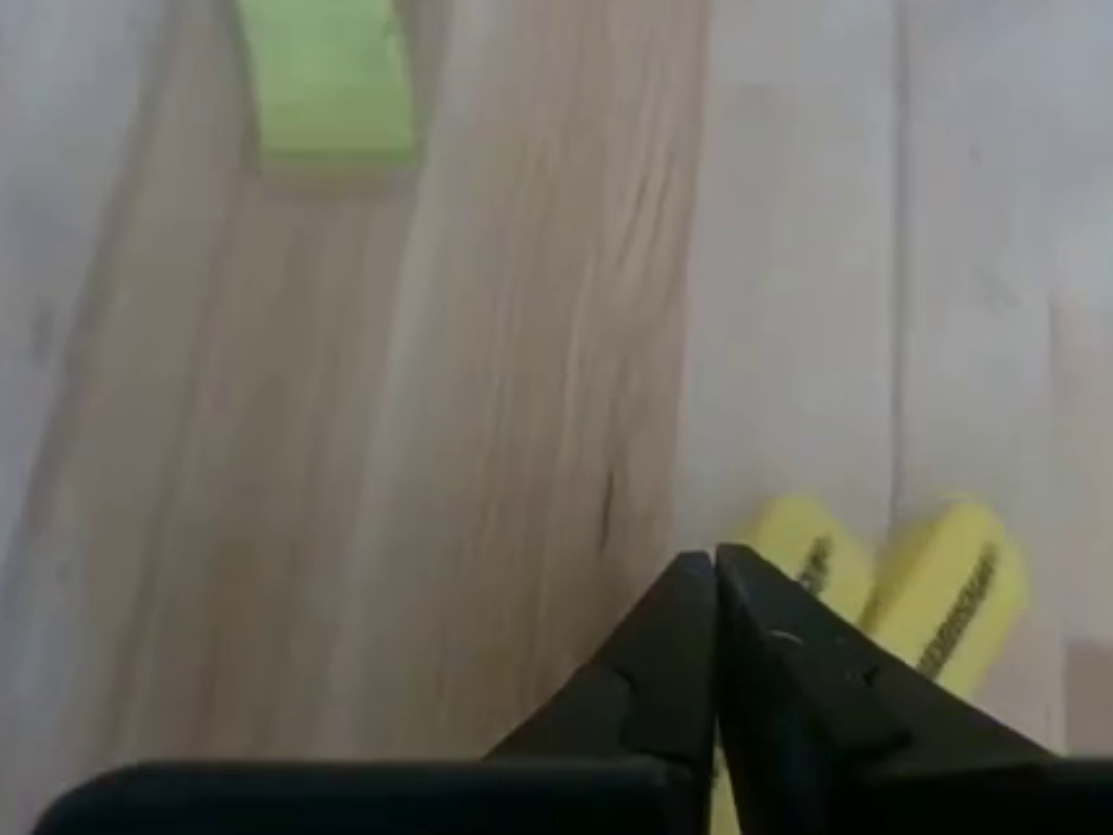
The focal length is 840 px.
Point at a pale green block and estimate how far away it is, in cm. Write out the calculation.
Pixel: (315, 1)
Opposite edges: (249, 69), (400, 43)
Span in pixels = √((400 - 249)² + (69 - 43)²) = 153 px
Actual span ≈ 2.0 cm
Distance from the camera = focal length · actual span / span in pixels = 840 · 2.0 / 153 = 11.0 cm
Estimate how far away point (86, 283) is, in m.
0.096
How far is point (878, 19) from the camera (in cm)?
17.5
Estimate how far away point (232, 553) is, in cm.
9.7
